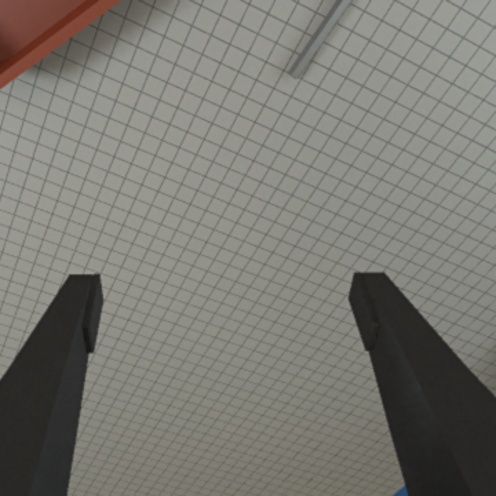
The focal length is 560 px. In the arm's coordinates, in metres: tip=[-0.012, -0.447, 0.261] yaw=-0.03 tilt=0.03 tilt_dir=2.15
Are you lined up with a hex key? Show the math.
Hex key: at (318, 37)
Where the gripper would land: (211, 36)
Gap right in the image ~ 0.071 m
Gap up in the image ~ 0.001 m
Image right, in the arm's axes = (cos(yaw), sin(yaw)) = (cos(-0.03), sin(-0.03)) = (1.000, -0.030)
Image up, in the arm's axes = (-sin(yaw), cos(yaw)) = (0.030, 1.000)
Move = gap right * image right + gap up * image up = 0.071 * (1.000, -0.030) + 0.001 * (0.030, 1.000) = (0.071, -0.001) m
Target = tip + move = (-0.012, -0.447) + (0.071, -0.001) = (0.059, -0.448) m
Distance to move = sqrt(0.071**2 + (-0.001)**2) = 0.071 m
Lined up (within 0.02 m)? 0.071 >= 0.02, so no
